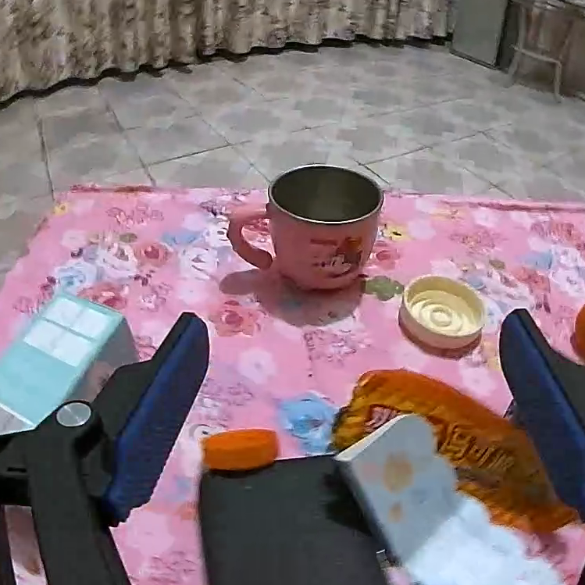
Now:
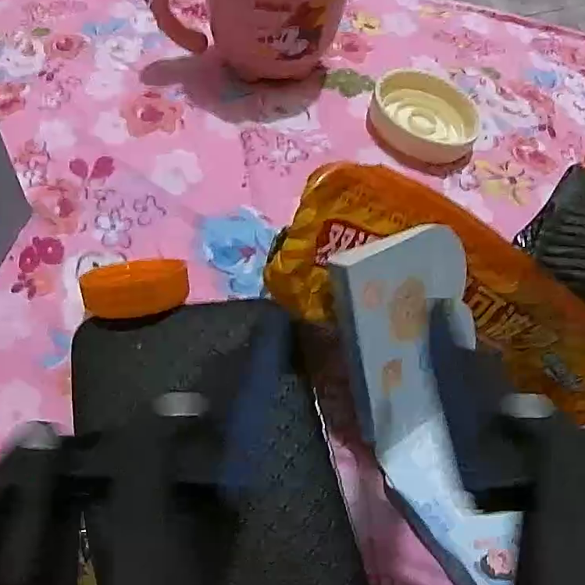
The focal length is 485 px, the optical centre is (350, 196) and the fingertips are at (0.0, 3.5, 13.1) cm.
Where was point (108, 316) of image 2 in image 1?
[222, 468]
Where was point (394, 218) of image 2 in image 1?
[413, 400]
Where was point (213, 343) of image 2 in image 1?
[297, 486]
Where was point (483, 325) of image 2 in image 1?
[483, 463]
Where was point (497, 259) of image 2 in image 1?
[486, 421]
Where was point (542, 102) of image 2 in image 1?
[539, 283]
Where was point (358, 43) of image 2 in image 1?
[389, 251]
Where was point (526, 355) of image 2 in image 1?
[516, 482]
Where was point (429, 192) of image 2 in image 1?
[434, 382]
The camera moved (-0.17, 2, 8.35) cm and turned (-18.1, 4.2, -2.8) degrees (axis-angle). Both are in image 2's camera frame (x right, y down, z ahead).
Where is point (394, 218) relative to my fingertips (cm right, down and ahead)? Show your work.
In image 1: (413, 400)
Lens distortion: too large to triangulate
Depth ≈ 14.1 cm
Right of the camera = (x - centre x) · depth / focal length = (394 - 350) · 14.1 / 485 = 1.3 cm
Down from the camera = (y - centre y) · depth / focal length = (218 - 196) · 14.1 / 485 = 0.6 cm
Offset = (right, down, depth) - fingertips = (1.3, 0.6, 14.1) - (0.0, 3.5, 13.1) = (1.3, -2.9, 1.0) cm
Would the fingertips close on that exact spot? no
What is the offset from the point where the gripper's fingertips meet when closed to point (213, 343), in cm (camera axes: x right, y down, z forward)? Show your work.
In image 1: (297, 486)
Lens distortion: significant, but it mostly cancels in the depth
With the camera's turn undone = (297, 486) rotated by (18.1, -4.2, 2.8) degrees = (260, 305)
Parallax in x = 260 - 213 = 47 px
Pixels from centre = 260 - 350 = -90 px
Depth = (focal length · move right - pixels from centre · move ahead) / parallax = (485 · (-0.17) - (-90) · 8.35) / 47 = (-82.45 - (-751.5)) / 47 = 669.05 / 47 = 14.2 cm
Right of the camera ≈ -4.3 cm
Down from the camera ≈ 4.6 cm
Offset = (right, down, depth) - fingertips = (-4.3, 4.6, 14.2) - (0.0, 3.5, 13.1) = (-4.3, 1.1, 1.1) cm
Would the fingertips close on that exact spot? maybe
